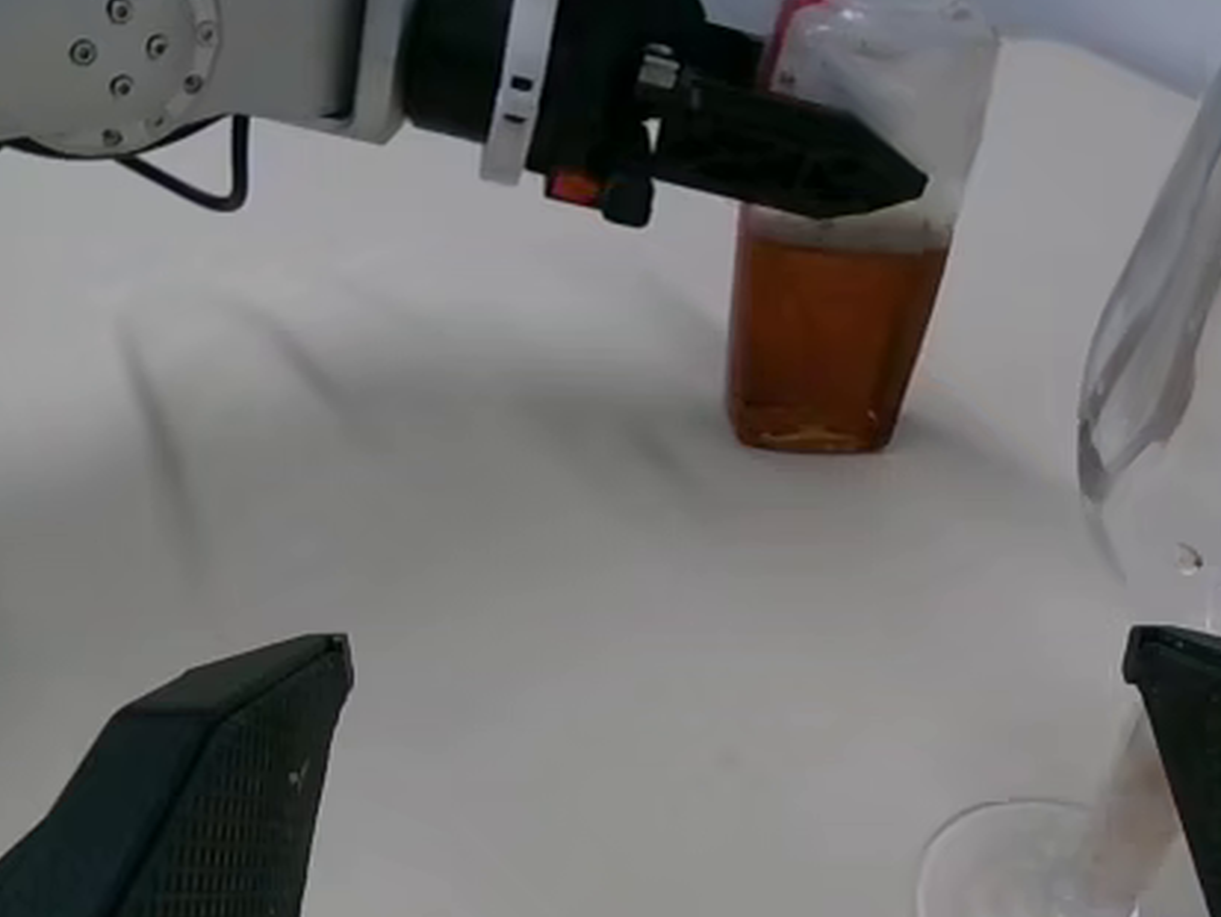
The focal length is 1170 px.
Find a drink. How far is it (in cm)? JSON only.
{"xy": [827, 316], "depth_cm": 34.6}
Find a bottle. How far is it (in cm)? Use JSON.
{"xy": [886, 42], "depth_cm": 30.2}
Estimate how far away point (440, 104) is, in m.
0.306
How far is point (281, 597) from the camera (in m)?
0.300
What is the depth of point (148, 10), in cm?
26.4
